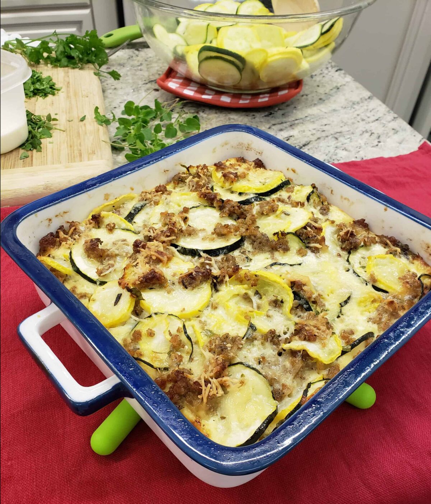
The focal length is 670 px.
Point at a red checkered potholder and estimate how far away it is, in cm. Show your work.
Position in the image: (224, 98)
Edges: (158, 84), (295, 95)
Apparent span = sqrt((295 - 158)^2 + (95 - 84)^2) = 137 px
Real span ≈ 17.4 cm
Depth = focal length * real span / apparent span = 670 * 17.4 / 137 = 85.1 cm
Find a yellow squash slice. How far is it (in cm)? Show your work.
Position in the image: (111, 304)
Edges: (96, 288), (126, 320)
Apparent span = sqrt((126 - 96)^2 + (320 - 288)^2) = 44 px
Real span ≈ 3.6 cm
Depth = focal length * real span / apparent span = 670 * 3.6 / 44 = 54.8 cm
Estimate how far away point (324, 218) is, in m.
0.64
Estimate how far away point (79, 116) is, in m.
0.80
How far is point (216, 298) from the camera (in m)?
0.56
